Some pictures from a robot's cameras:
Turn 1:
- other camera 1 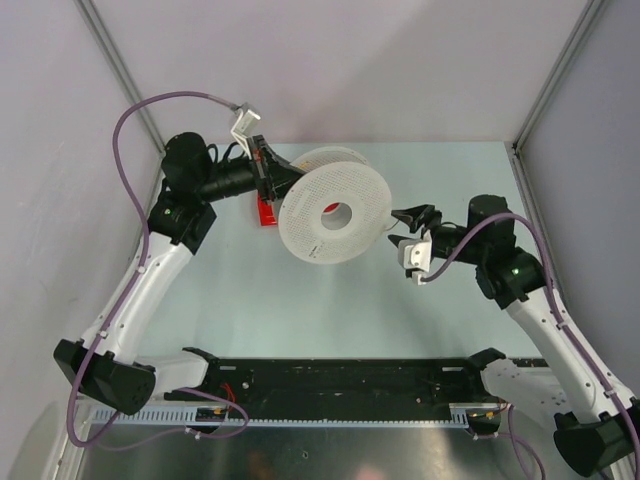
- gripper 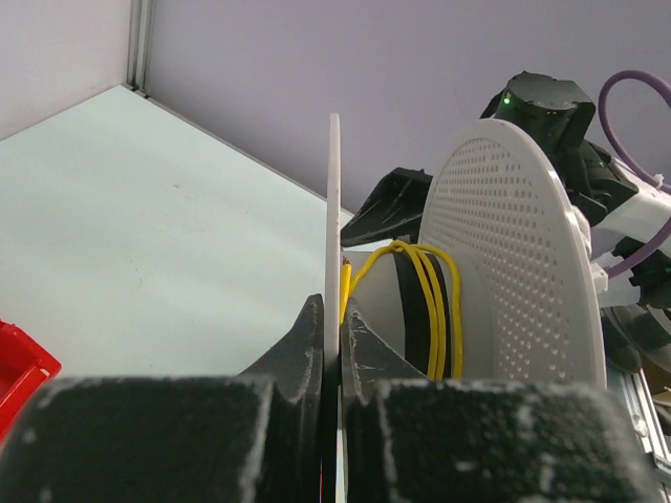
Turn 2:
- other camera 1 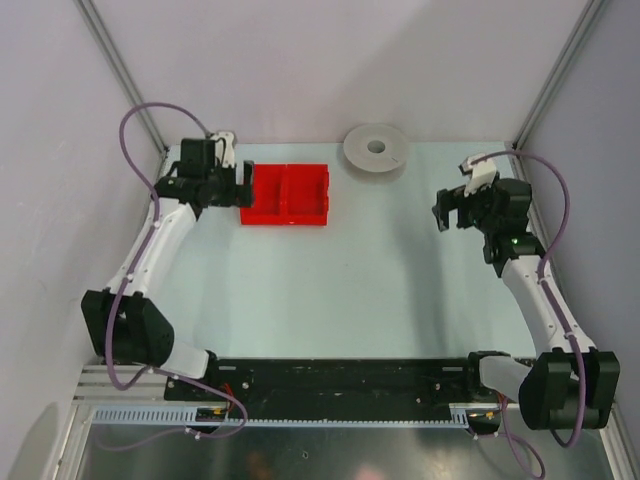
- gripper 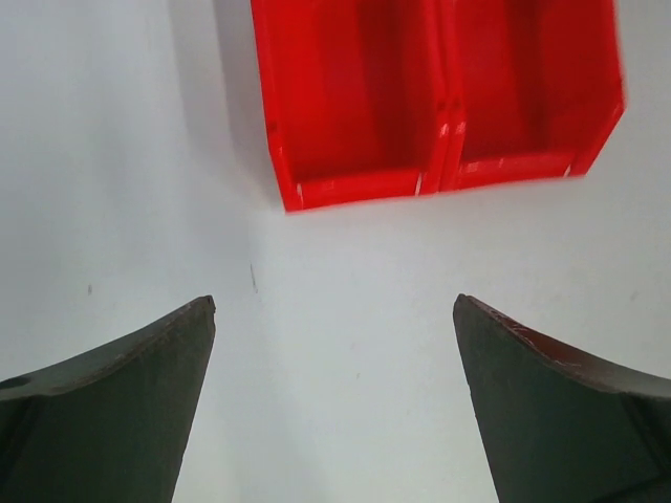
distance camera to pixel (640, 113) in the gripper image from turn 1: 677 mm
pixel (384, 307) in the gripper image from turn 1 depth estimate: 160 mm
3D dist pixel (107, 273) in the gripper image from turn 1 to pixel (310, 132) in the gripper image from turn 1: 480 mm
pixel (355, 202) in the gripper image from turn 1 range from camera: 931 mm
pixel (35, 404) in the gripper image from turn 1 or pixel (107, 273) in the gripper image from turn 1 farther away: Pixel (107, 273) in the gripper image from turn 1
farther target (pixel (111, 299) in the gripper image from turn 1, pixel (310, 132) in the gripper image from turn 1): Pixel (310, 132) in the gripper image from turn 1
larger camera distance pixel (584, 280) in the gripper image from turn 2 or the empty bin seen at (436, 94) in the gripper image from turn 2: Pixel (584, 280) in the gripper image from turn 2
